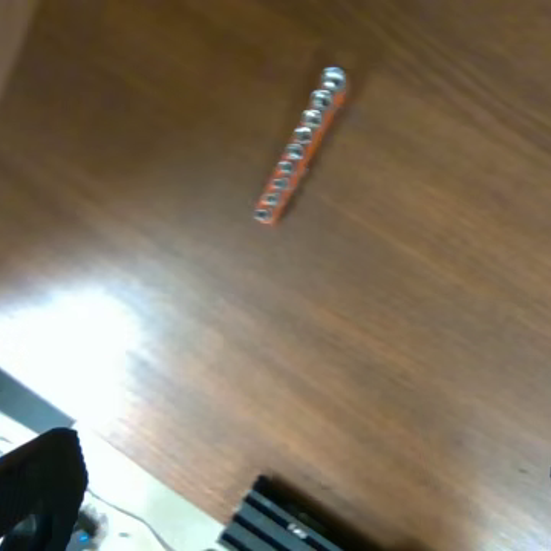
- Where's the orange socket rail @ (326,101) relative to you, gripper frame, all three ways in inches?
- Right: 0.1in / up: 1.1in / forward: 11.7in.
